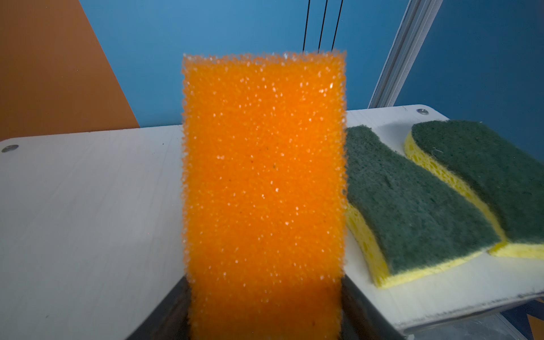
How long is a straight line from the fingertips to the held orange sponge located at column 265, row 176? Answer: Looks like 5.4 centimetres.
